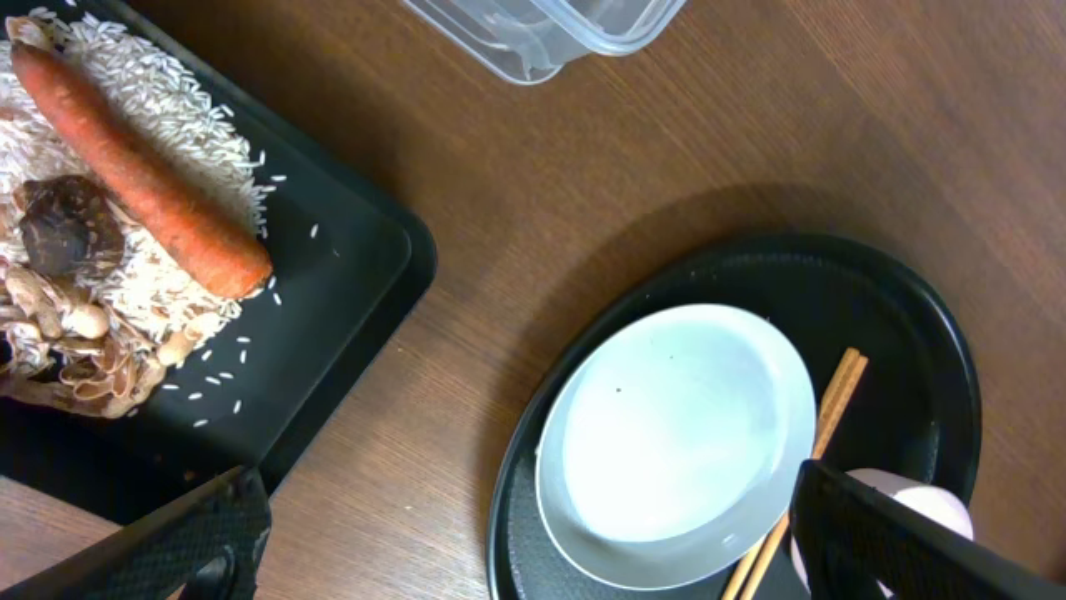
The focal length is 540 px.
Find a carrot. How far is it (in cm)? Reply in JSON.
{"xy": [217, 250], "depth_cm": 22.7}
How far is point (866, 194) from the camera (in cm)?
34.8
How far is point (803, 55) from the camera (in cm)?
31.6
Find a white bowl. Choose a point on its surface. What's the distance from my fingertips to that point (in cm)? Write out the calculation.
Where the fingertips would meet: pixel (529, 493), depth ≈ 9.5 cm
White bowl: pixel (678, 434), depth ≈ 34.3 cm
Forward = object depth − fingertip depth = 34.3 − 9.5 = 24.8 cm
Right of the fingertips ≈ 9.3 cm
Down from the fingertips ≈ 5.0 cm
Distance = √(forward² + right² + down²) = √(24.8² + 9.3² + 5.0²) = 27.0 cm
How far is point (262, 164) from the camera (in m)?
0.25
